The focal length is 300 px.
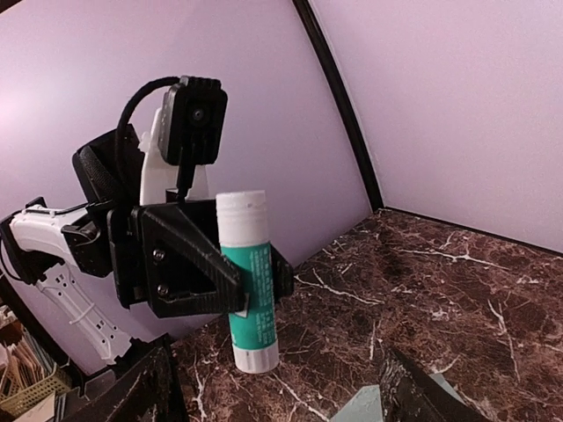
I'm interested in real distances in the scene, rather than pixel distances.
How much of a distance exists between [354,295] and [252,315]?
0.51 m

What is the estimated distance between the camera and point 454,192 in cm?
62.5

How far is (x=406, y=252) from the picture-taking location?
63.3cm

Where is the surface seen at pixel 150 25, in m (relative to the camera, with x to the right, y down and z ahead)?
(-0.283, -0.432, 0.567)

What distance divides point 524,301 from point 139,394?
1.814ft

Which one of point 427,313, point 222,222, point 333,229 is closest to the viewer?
point 222,222

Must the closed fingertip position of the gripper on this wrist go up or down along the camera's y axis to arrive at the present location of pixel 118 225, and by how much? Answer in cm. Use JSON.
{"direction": "up", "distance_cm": 4.3}

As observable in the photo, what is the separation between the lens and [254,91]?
702 mm

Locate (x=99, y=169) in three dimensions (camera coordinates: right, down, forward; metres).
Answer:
(-0.142, -0.035, 0.218)

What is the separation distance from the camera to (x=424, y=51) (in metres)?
0.51

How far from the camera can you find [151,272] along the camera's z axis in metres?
0.16

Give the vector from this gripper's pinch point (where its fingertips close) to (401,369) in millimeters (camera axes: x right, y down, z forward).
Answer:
(37, -6, -19)

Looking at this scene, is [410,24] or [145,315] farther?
[145,315]

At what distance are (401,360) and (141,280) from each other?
6.14 inches

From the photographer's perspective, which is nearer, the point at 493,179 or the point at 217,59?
the point at 493,179

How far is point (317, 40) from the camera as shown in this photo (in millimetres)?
729

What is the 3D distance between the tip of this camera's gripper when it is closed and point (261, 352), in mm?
43

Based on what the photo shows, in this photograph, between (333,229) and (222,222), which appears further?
(333,229)

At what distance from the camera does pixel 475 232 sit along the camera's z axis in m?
0.57

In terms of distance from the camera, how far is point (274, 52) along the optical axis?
27.76 inches

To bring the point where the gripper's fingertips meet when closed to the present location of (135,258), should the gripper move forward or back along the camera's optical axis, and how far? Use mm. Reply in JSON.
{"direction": "forward", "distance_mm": 78}

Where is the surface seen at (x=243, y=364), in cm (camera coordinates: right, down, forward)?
(-1.5, 7.5, 13.5)

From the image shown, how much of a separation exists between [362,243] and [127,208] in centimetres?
65.2

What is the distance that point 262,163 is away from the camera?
739 mm

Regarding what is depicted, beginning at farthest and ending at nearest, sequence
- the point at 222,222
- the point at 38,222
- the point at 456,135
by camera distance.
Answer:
the point at 456,135
the point at 38,222
the point at 222,222

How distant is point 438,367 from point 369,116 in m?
0.64

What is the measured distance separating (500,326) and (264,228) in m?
0.46
